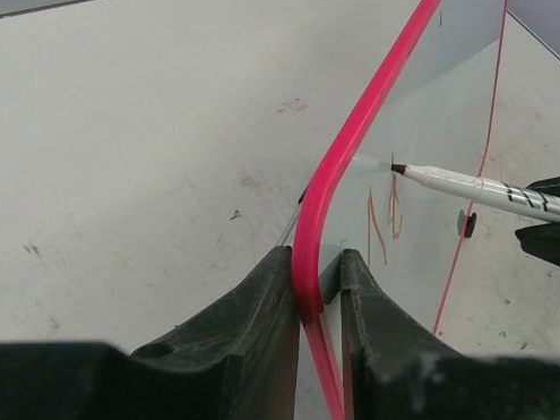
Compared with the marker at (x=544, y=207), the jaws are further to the left in the image.
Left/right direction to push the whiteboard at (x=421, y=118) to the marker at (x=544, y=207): right.
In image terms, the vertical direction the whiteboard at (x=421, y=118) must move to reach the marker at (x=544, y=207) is down.
